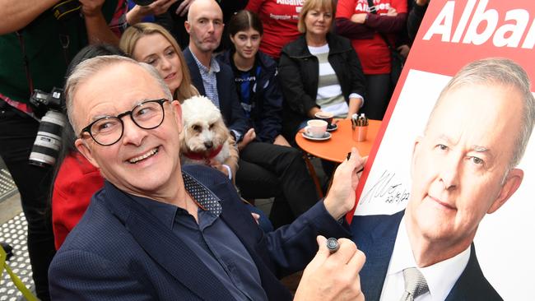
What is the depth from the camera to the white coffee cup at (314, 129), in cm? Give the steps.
Edges: (304, 128), (327, 128)
True size parallel to the image plane ≈ 15.7 cm
Apparent size = 327 − 304 = 23 px
Focal length ≈ 410 px
Depth = focal length × true size ÷ apparent size = 410 × 15.7 ÷ 23 = 279.9 cm
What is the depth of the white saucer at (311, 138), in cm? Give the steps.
Edges: (302, 136), (331, 136)
True size parallel to the image plane ≈ 20.3 cm
Apparent size = 331 − 302 = 29 px
Depth = focal length × true size ÷ apparent size = 410 × 20.3 ÷ 29 = 287.0 cm
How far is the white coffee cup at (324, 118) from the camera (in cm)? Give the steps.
Edges: (316, 112), (333, 125)
True size parallel to the image plane ≈ 15.7 cm
Apparent size = √((333 − 316)² + (125 − 112)²) = 21 px
Depth = focal length × true size ÷ apparent size = 410 × 15.7 ÷ 21 = 306.5 cm
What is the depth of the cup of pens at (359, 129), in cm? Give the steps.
Edges: (359, 114), (362, 141)
True size parallel to the image plane ≈ 18.8 cm
Apparent size = √((362 − 359)² + (141 − 114)²) = 27 px
Depth = focal length × true size ÷ apparent size = 410 × 18.8 ÷ 27 = 285.5 cm
